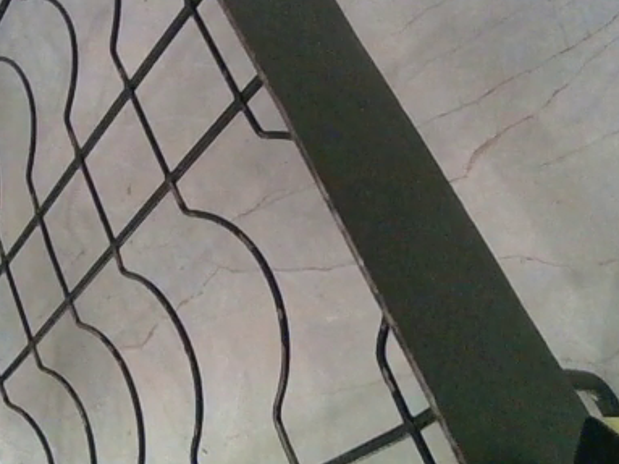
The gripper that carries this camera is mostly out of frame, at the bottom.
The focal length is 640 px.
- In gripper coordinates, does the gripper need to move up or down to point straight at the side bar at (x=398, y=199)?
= up
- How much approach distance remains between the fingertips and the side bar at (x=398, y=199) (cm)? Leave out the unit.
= 2.9
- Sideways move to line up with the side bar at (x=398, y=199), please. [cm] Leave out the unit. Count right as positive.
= 2.1
